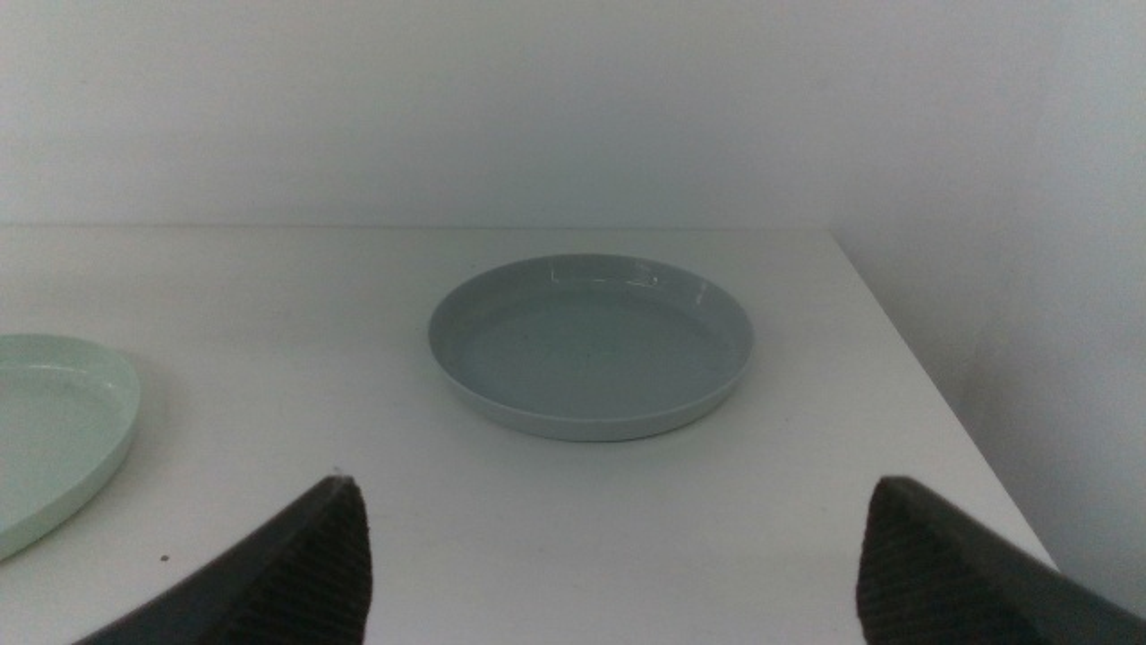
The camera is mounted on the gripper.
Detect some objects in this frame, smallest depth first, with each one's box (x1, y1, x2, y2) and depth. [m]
1. light green plate: [0, 335, 140, 559]; 0.413 m
2. gray plate: [430, 254, 752, 441]; 0.480 m

